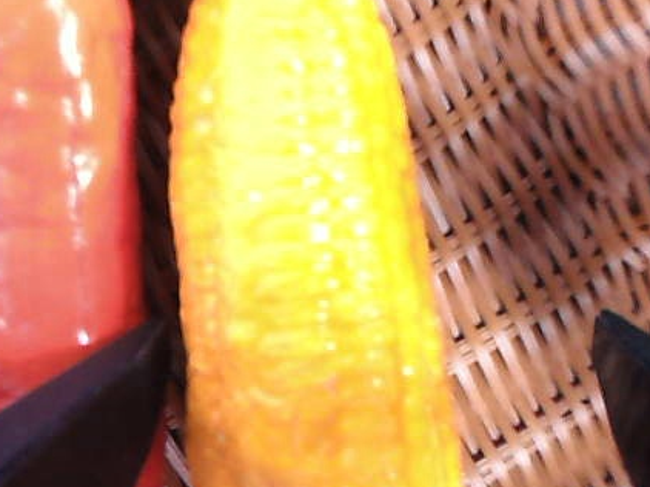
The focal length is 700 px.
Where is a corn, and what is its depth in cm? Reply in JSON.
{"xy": [298, 259], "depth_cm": 11.1}
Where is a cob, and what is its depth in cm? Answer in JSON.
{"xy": [375, 444], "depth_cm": 10.9}
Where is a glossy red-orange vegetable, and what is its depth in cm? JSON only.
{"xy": [11, 134], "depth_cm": 11.5}
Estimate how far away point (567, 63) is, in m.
0.15
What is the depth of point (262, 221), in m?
0.11
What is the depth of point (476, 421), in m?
0.15
